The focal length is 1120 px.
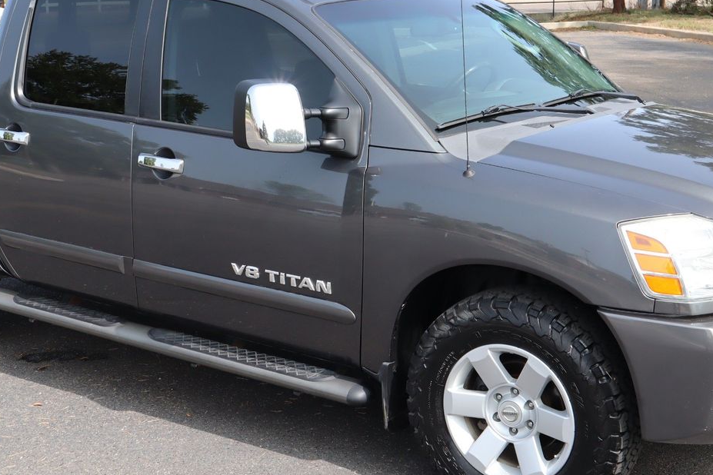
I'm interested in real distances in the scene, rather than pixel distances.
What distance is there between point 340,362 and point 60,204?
1.47 metres

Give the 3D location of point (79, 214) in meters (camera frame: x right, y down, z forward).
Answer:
(-1.16, -0.10, 4.72)

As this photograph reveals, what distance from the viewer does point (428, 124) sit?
3953 millimetres

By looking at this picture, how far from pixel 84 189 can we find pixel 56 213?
22cm

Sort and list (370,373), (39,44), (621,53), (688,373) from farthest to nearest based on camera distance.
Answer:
(621,53) > (39,44) > (370,373) > (688,373)

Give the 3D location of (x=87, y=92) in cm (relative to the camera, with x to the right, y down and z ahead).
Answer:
(-115, -62, 477)

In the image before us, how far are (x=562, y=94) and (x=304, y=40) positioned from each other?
3.65 ft

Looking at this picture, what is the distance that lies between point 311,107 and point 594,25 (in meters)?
26.0

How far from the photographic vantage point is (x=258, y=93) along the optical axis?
12.4 feet

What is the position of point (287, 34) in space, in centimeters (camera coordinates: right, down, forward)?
(-26, -76, 423)

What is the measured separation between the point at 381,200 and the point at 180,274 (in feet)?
3.29

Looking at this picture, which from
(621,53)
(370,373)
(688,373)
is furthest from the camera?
(621,53)

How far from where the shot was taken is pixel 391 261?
3.87 m

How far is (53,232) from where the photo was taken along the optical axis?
15.9ft

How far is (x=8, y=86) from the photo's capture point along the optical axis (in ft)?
16.5

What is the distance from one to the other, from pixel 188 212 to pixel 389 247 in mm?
918

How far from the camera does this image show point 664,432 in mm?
3495

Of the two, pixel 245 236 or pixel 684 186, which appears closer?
pixel 684 186

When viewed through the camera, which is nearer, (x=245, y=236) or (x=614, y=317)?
(x=614, y=317)

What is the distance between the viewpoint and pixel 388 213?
3.86 meters

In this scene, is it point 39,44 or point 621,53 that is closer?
point 39,44

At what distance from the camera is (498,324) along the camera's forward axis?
12.0 feet

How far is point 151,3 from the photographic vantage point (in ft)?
15.1
